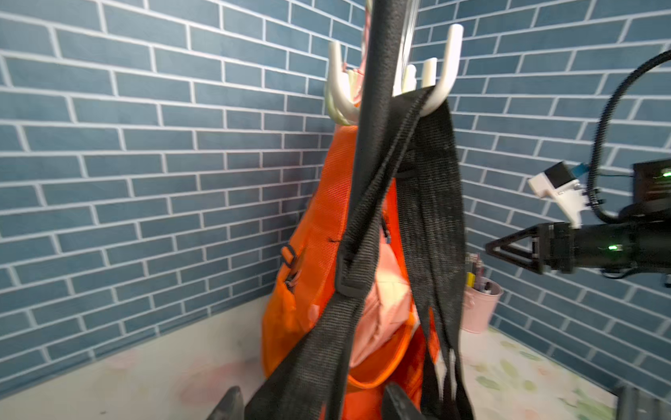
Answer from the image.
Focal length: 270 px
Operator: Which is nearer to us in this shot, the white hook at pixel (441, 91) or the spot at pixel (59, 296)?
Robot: white hook at pixel (441, 91)
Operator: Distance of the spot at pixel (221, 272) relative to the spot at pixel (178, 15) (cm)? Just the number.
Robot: 51.0
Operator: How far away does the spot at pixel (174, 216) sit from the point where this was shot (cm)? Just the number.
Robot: 55.3
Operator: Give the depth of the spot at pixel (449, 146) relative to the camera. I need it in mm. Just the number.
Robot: 175
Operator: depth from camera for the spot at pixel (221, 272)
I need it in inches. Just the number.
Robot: 26.4
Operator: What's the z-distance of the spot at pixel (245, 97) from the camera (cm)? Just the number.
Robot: 59.3
